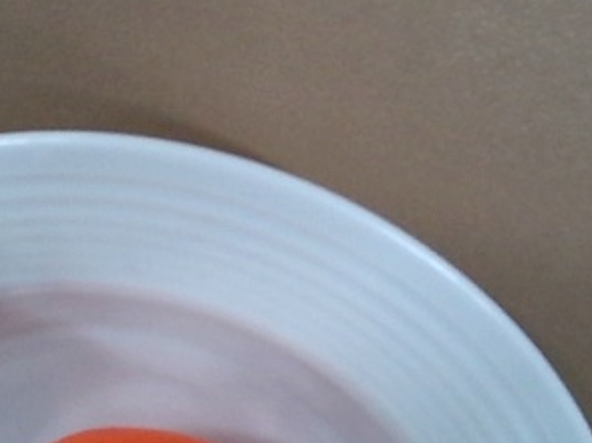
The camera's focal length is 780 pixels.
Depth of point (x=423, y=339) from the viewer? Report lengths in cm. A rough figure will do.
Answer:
About 14 cm from the camera.
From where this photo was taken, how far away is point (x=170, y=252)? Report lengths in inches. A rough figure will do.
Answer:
5 in, roughly.
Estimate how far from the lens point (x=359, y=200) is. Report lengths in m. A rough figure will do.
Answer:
0.16 m from the camera.
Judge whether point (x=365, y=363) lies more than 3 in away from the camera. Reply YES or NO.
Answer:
YES
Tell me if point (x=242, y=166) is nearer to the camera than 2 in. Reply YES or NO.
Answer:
NO
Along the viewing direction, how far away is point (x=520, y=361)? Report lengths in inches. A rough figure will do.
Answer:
The depth is 6 in.
